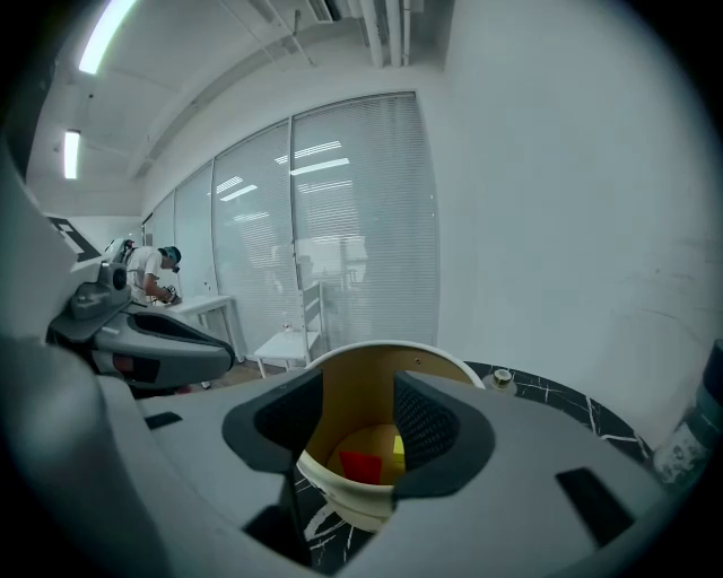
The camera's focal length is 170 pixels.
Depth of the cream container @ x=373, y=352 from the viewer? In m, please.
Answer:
0.222 metres.
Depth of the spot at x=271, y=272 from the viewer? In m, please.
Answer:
1.407 metres.
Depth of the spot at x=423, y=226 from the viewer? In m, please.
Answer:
1.106 metres.
